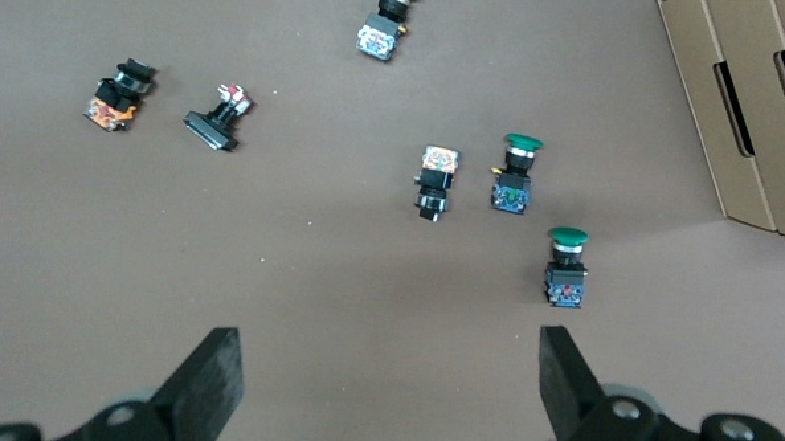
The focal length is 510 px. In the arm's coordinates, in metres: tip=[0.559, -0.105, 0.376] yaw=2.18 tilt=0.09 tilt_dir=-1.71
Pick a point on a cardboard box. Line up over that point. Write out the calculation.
Cardboard box: pixel (779, 105)
Spot straight below the gripper: (433, 198)
Error right in the image ≈ 0.273 m
Error up in the image ≈ 0.084 m
Image right, in the arm's axes = (cos(yaw), sin(yaw)) = (cos(2.18), sin(2.18)) = (-0.572, 0.820)
Image up, in the arm's axes = (-sin(yaw), cos(yaw)) = (-0.820, -0.572)
Move = error right * image right + error up * image up = 0.273 * (-0.572, 0.820) + 0.084 * (-0.820, -0.572) = (-0.225, 0.176) m
Goal = tip + move = (0.559, -0.105) + (-0.225, 0.176) = (0.334, 0.071) m
Length of the move = sqrt((-0.225)^2 + 0.176^2) = 0.286 m
Already lined up (within 0.02 m)? 0.286 >= 0.02, so no
